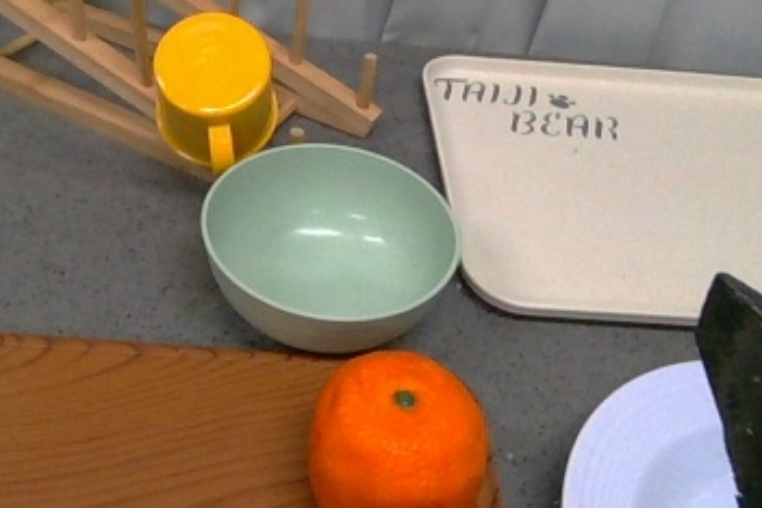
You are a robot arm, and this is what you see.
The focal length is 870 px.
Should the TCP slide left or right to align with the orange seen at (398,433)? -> Right
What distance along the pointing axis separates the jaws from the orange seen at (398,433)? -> 153 mm
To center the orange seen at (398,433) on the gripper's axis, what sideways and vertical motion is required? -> 45 mm to the right and 195 mm down
